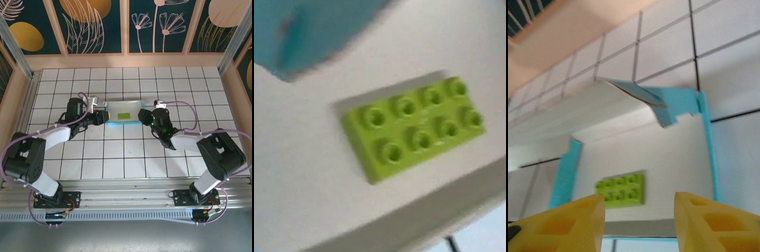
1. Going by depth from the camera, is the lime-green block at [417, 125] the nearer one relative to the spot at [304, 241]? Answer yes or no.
No
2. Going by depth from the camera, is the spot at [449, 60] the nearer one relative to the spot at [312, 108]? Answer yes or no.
No
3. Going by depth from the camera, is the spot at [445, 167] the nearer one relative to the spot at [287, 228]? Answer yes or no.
No
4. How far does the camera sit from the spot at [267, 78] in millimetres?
213
